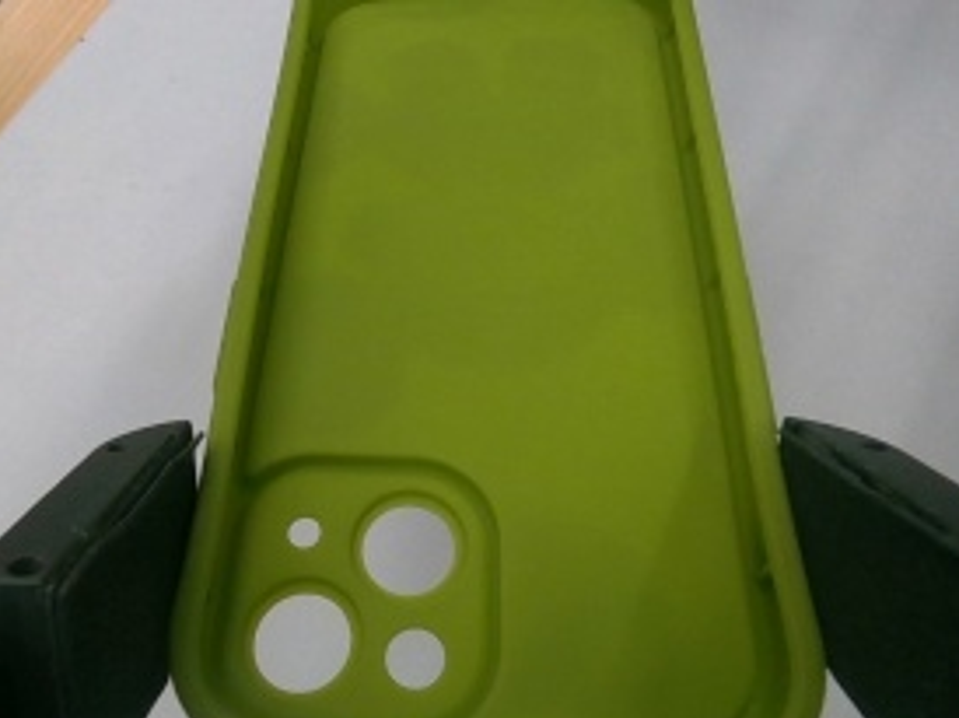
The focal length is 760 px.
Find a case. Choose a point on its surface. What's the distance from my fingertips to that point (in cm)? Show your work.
Where the fingertips would meet: pixel (468, 470), depth ≈ 11.4 cm
Case: pixel (502, 351), depth ≈ 10.1 cm
Ahead = object depth - fingertip depth = 10.1 - 11.4 = -1.3 cm
Right of the fingertips ≈ 0.4 cm
Down from the fingertips ≈ -1.7 cm
Total distance = sqrt(ahead^2 + right^2 + down^2) = sqrt((-1.3)^2 + 0.4^2 + (-1.7)^2) = 2.2 cm
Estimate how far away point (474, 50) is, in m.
0.144
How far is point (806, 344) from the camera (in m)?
0.230
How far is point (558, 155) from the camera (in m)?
0.123
